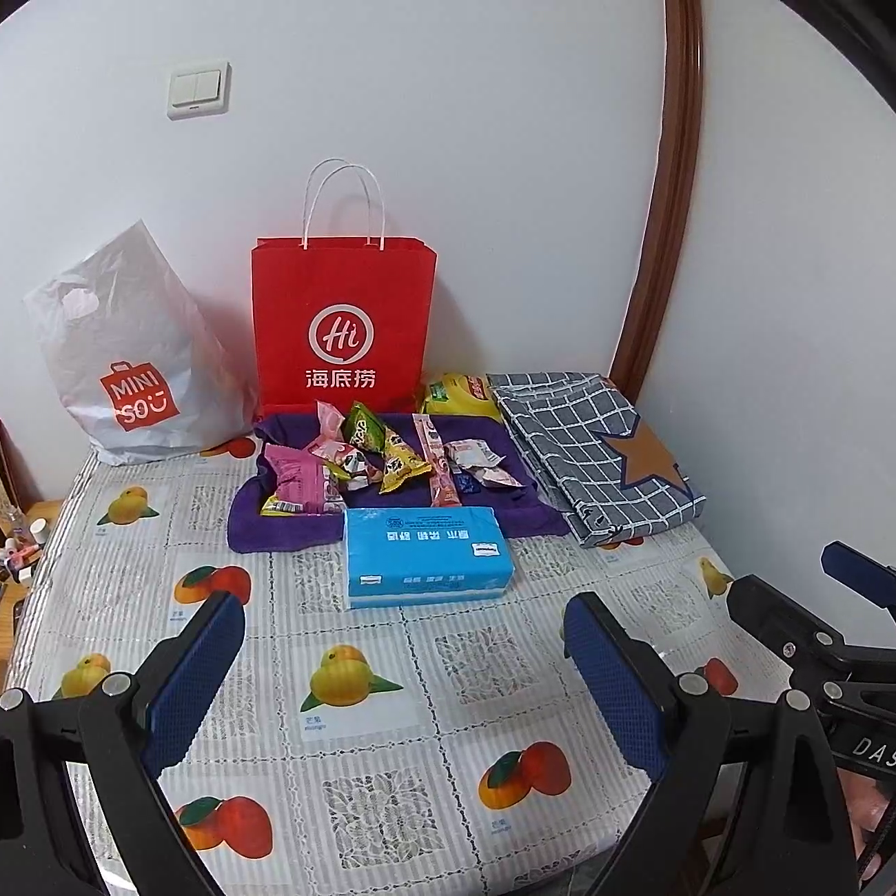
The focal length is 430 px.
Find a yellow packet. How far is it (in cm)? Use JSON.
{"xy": [402, 462], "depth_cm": 50.9}
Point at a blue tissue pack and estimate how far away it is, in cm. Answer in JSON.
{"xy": [405, 555], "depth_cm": 37.7}
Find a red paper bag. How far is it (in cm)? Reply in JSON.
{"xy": [340, 306], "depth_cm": 49.6}
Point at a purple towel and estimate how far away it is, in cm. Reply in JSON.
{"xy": [520, 515], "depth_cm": 47.2}
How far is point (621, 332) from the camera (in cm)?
75.1
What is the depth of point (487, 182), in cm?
52.8
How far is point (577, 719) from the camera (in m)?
0.312
